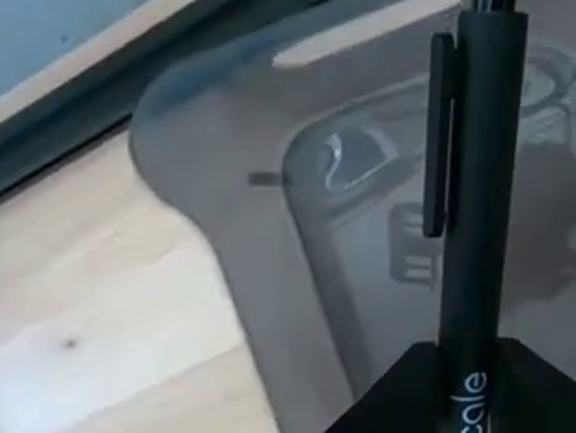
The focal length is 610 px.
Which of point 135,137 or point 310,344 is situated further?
point 310,344

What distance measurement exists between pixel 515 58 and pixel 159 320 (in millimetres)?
211

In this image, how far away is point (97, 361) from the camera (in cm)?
28.0

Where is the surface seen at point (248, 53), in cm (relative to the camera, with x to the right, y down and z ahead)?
(-1.0, -4.4, 17.2)

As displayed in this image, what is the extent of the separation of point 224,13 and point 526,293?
15.4cm

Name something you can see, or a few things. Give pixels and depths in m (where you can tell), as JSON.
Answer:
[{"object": "grey see-through bin", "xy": [362, 168]}, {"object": "black pen", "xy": [468, 168], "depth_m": 0.090}]

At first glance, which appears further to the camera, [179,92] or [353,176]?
[353,176]

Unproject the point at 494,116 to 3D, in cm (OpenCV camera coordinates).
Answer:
(3.1, -1.5, 8.8)

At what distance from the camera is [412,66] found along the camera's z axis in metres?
0.220

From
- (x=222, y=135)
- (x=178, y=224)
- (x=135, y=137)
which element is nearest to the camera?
(x=135, y=137)

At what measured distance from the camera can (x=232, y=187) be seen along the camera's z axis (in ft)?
0.687

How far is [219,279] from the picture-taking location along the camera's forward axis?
0.256 meters

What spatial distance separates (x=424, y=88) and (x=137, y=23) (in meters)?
0.113

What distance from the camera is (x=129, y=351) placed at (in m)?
0.274

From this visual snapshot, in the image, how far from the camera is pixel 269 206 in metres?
0.233

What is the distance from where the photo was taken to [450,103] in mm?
91

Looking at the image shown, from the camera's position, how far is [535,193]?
0.688ft

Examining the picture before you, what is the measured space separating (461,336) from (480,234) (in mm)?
17
